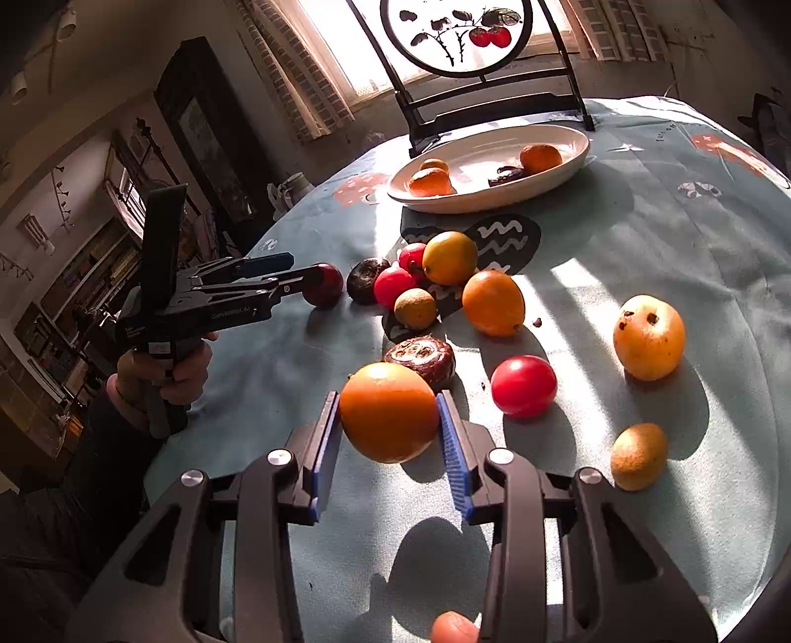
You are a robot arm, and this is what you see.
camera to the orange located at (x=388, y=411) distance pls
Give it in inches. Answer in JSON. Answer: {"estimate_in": 4.1}
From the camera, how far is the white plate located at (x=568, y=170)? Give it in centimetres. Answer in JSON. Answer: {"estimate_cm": 21.6}
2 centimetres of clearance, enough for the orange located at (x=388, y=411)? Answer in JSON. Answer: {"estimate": false}
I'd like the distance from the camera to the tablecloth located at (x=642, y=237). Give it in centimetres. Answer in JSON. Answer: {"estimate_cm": 15.9}
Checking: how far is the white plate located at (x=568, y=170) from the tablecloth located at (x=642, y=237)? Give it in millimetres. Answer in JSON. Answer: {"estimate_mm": 98}
